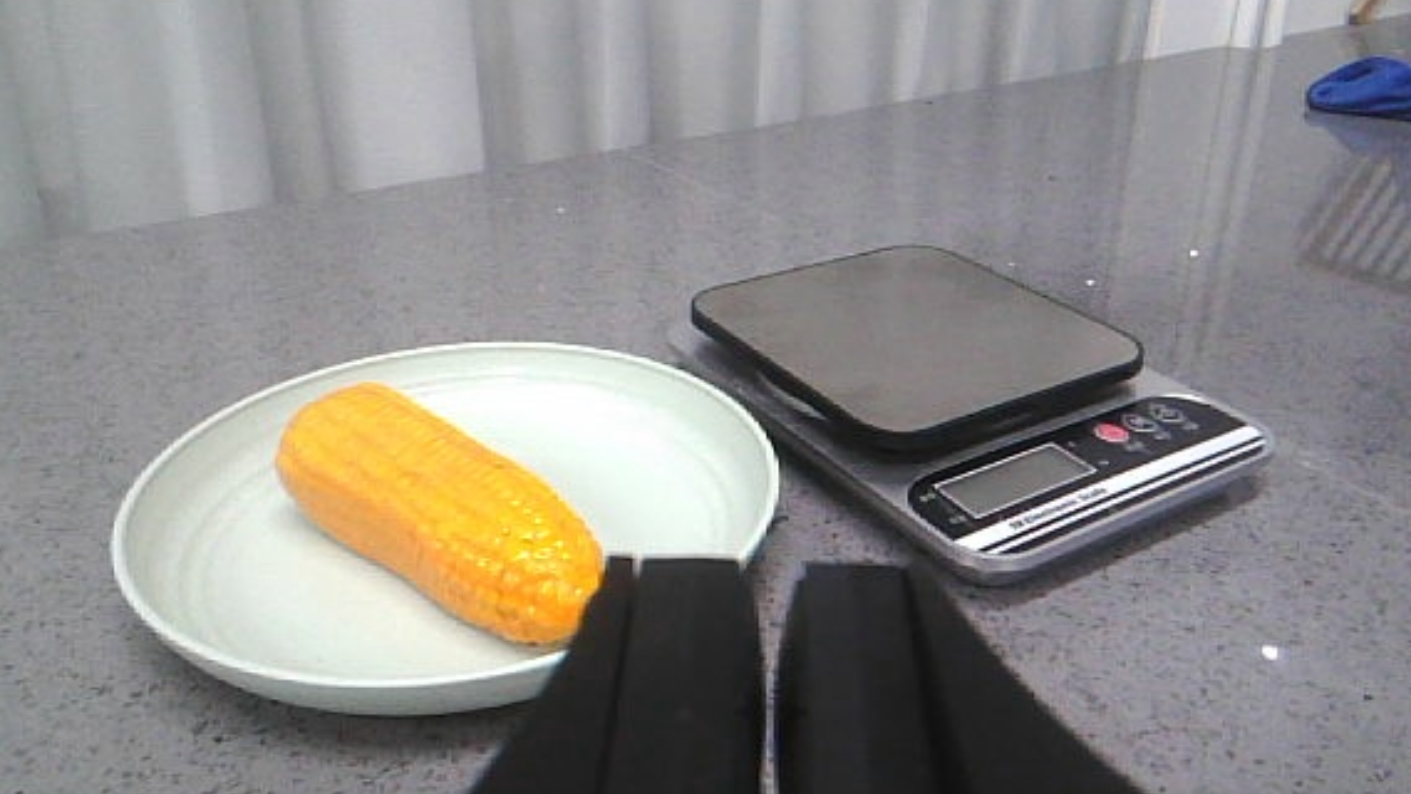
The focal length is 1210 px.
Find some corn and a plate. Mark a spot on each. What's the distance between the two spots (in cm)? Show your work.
Corn: pixel (402, 485), depth ≈ 35.6 cm
Plate: pixel (655, 457), depth ≈ 42.6 cm
Gap across the image ≈ 6.7 cm
Depth gap = 42.6 - 35.6 = 7.0 cm
Total distance = sqrt(gap across the image^2 + depth gap^2) = sqrt(6.7^2 + 7.0^2) = 9.7 cm
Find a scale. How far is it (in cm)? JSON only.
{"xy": [1012, 435], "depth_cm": 42.2}
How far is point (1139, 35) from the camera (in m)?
1.111
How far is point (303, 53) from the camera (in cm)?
72.0
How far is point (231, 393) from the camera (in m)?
0.497
